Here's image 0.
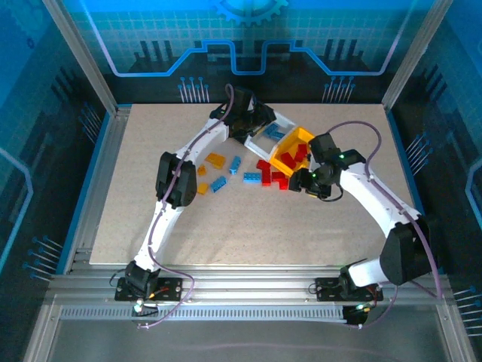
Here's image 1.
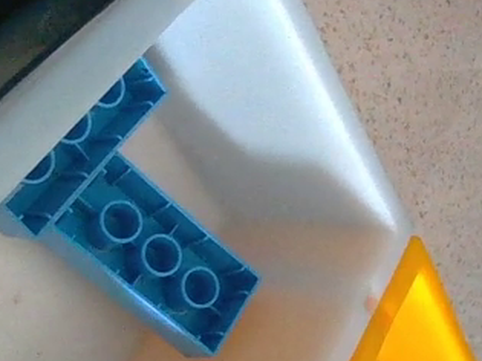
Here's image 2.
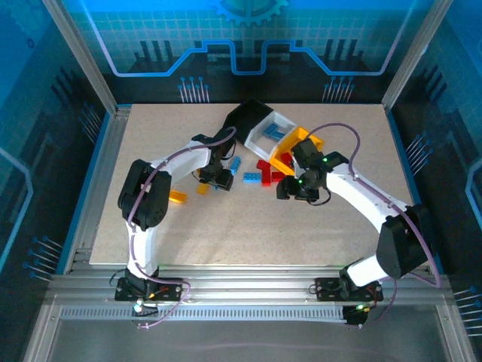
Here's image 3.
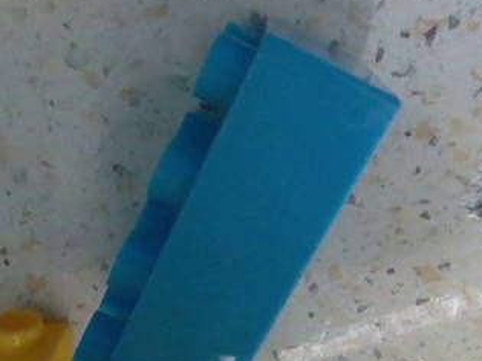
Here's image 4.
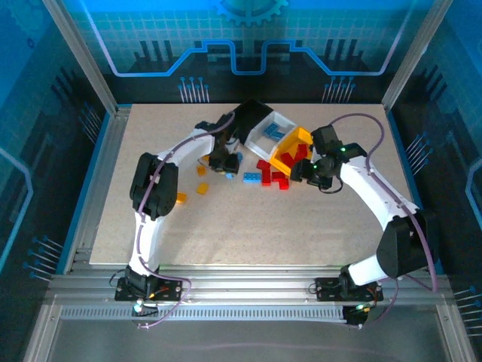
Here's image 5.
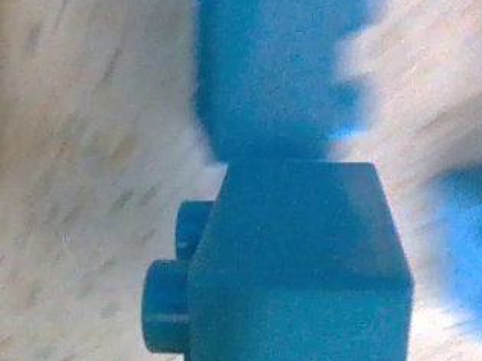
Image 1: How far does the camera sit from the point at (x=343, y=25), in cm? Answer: 30.6 cm.
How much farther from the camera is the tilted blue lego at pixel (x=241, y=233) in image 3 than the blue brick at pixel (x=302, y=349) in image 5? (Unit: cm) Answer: 3.2 cm.
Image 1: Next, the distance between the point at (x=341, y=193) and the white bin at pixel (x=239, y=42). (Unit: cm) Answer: 6.1 cm.
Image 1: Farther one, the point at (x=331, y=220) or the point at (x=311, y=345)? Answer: The point at (x=331, y=220).
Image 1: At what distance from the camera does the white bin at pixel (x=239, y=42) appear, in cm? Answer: 16.5 cm.
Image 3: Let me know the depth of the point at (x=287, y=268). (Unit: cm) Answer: 8.7 cm.
